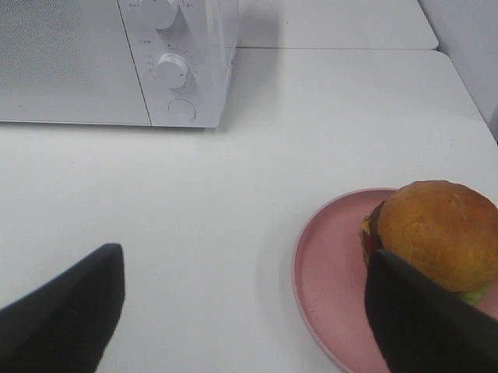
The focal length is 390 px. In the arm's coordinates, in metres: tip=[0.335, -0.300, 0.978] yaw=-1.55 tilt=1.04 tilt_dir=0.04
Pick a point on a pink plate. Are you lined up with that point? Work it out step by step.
Pink plate: at (331, 268)
Going straight down, the gripper lands: below the picture
Error right in the picture ≈ 0.077 m
Error up in the picture ≈ 0.110 m
Picture right, in the arm's axes = (cos(yaw), sin(yaw)) = (cos(-1.55), sin(-1.55)) = (0.021, -1.000)
Picture up, in the arm's axes = (-sin(yaw), cos(yaw)) = (1.000, 0.021)
Move = error right × picture right + error up × picture up = 0.077 × (0.021, -1.000) + 0.110 × (1.000, 0.021) = (0.112, -0.075) m
Target = tip + move = (0.335, -0.300) + (0.112, -0.075) = (0.447, -0.375) m
Distance to move = √(0.112² + (-0.075)²) = 0.135 m
Lined up (within 0.02 m)? 0.135 ≥ 0.02, so no
